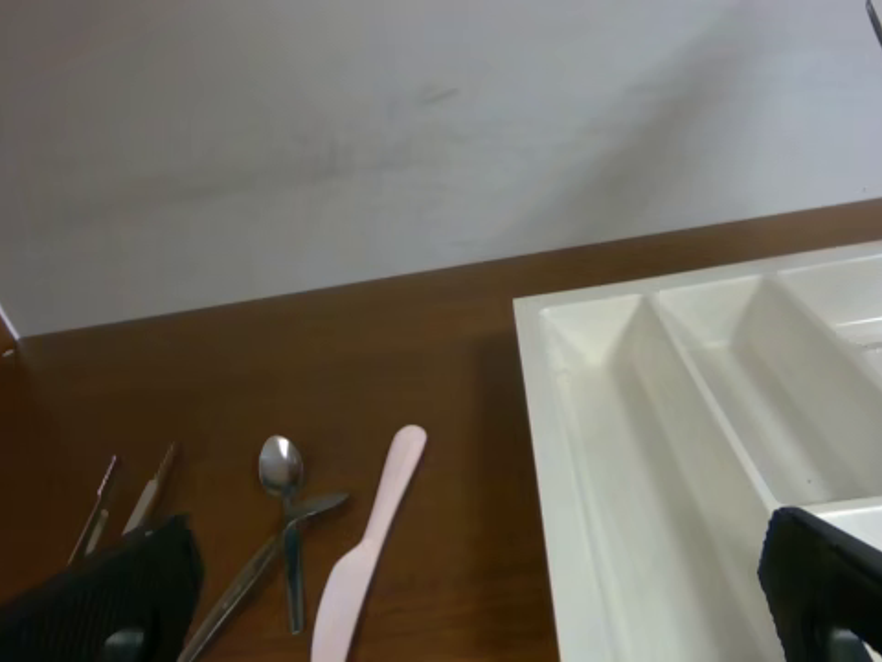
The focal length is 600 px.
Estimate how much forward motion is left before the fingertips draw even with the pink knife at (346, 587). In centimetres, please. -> 14.3 cm.
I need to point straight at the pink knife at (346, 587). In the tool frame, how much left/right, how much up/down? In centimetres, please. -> Left 7.0 cm, then down 17.6 cm.
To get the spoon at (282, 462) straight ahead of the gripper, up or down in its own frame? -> Down.
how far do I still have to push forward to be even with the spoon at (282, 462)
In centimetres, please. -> 22.5 cm.
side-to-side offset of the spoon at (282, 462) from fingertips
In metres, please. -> Left 0.126 m.
